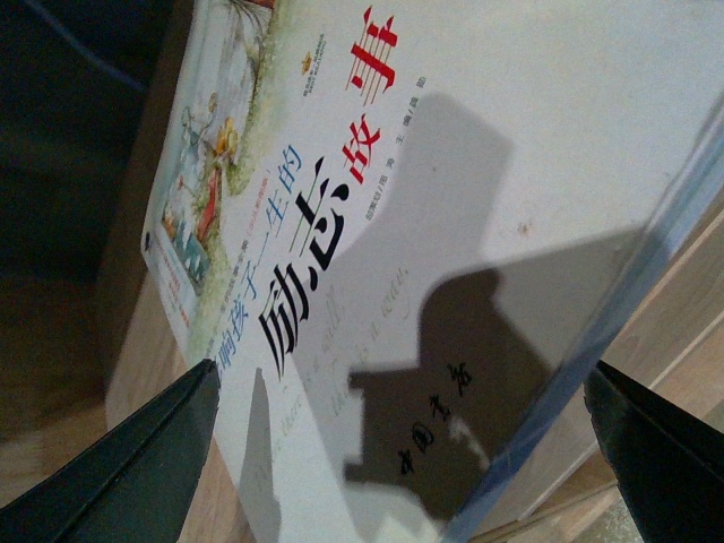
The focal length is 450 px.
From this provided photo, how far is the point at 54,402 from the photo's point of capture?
0.961ft

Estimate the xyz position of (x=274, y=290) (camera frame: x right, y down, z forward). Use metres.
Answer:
(-0.025, 0.004, 0.129)

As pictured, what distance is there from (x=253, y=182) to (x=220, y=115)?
4.7 centimetres

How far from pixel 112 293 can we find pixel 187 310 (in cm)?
18.1

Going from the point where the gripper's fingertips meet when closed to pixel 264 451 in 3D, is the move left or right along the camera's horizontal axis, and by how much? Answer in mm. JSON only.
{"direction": "left", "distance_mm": 35}

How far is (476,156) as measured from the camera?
7.8cm

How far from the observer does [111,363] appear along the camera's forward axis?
0.304 metres

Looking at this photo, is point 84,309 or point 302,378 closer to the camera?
point 302,378

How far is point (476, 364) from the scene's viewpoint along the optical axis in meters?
0.074

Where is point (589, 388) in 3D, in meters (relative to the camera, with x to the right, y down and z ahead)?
(0.052, 0.025, 0.101)

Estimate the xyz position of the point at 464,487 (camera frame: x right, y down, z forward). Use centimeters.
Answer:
(1.7, 3.5, 7.3)

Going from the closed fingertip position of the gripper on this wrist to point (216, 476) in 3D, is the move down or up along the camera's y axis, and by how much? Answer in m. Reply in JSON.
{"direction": "down", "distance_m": 0.052}

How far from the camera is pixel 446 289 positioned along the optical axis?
8.1 cm

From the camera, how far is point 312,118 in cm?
12.0

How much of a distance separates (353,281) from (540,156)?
0.159 ft

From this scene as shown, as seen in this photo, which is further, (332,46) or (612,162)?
(332,46)

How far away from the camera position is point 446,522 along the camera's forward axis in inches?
2.98

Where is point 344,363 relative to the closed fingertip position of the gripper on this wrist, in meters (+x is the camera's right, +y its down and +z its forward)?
(-0.012, -0.003, 0.002)

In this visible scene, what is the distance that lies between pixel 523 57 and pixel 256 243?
94mm

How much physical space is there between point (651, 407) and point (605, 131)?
0.053 metres

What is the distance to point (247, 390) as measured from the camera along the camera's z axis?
137mm

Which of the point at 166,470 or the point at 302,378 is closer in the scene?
the point at 166,470

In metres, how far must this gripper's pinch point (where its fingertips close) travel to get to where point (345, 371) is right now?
0.012

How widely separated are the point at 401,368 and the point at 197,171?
14.1 cm

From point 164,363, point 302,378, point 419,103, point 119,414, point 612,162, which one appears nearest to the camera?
point 612,162

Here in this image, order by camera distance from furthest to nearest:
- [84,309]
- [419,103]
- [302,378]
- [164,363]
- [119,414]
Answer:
[84,309] → [119,414] → [164,363] → [302,378] → [419,103]

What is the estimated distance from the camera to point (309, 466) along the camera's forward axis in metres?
0.109
